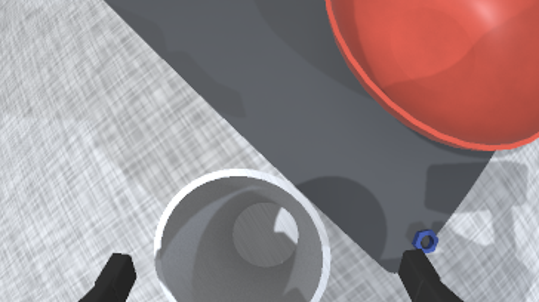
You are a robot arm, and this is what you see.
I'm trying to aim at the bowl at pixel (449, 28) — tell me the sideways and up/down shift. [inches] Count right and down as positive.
[6.0, -3.7]
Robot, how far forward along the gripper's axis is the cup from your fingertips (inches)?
3.5
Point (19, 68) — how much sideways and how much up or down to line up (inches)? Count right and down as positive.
[-10.7, -2.6]
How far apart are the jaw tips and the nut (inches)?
5.9
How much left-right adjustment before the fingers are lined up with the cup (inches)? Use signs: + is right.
-0.7
